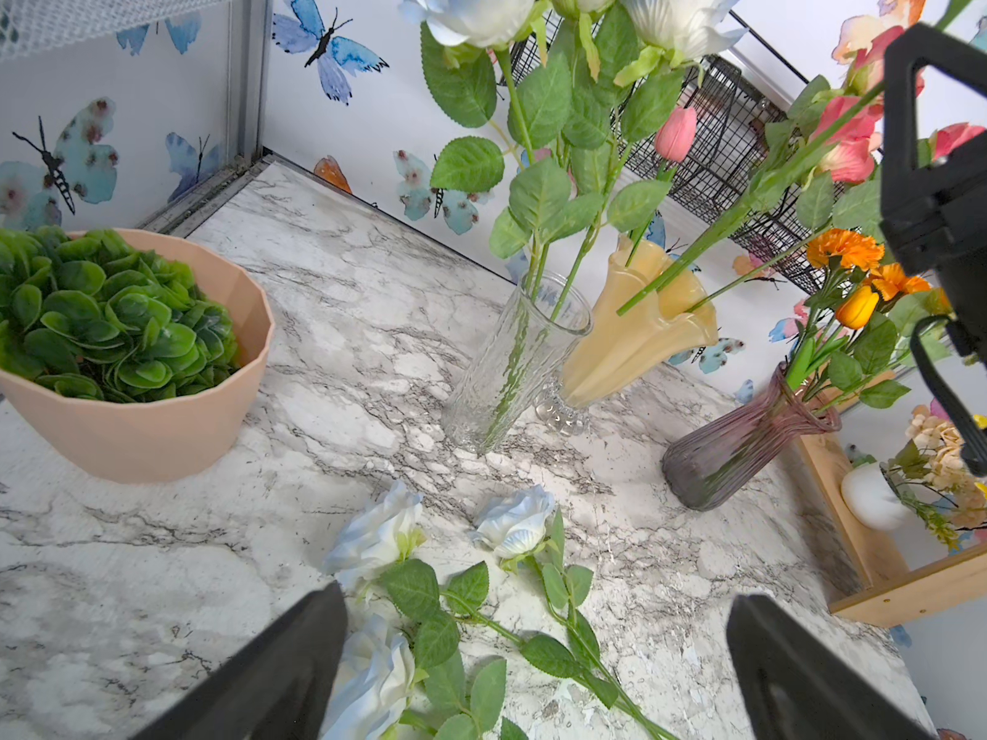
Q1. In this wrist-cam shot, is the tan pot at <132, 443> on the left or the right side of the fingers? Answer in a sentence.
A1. Relative to my fingers, the tan pot at <132, 443> is on my left.

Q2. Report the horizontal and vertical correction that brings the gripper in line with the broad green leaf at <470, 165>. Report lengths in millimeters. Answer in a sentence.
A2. To face the broad green leaf at <470, 165> head-on, the hand should translate 43 mm to the left and 81 mm up.

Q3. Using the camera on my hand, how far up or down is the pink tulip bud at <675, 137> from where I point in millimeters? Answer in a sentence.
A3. In the gripper frame, the vertical correction needed to align with the pink tulip bud at <675, 137> is 100 mm up.

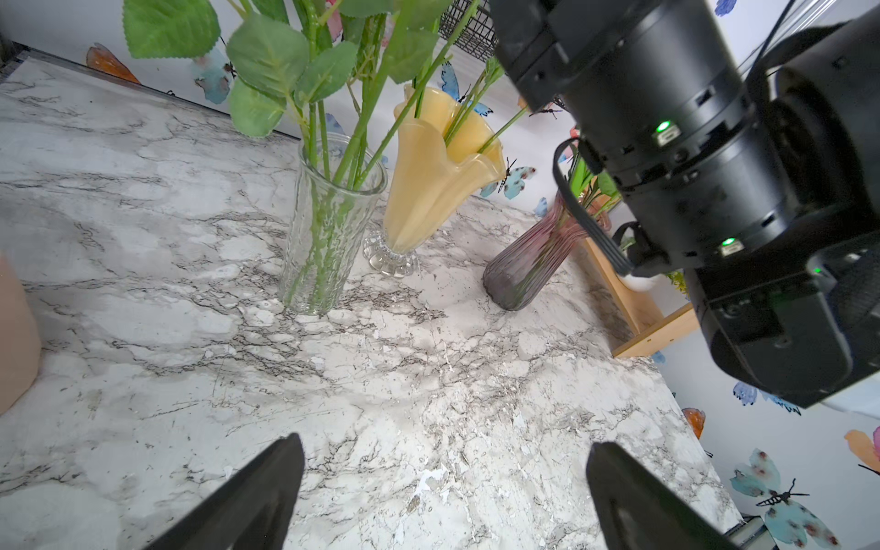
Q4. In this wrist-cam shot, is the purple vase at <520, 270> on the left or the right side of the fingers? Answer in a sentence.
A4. Relative to my fingers, the purple vase at <520, 270> is on my right.

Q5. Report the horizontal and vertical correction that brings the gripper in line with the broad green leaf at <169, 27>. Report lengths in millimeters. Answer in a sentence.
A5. To face the broad green leaf at <169, 27> head-on, the hand should translate 146 mm to the left and 126 mm up.

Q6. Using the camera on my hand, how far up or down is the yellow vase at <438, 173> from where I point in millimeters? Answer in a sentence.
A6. In the gripper frame, the vertical correction needed to align with the yellow vase at <438, 173> is 36 mm up.

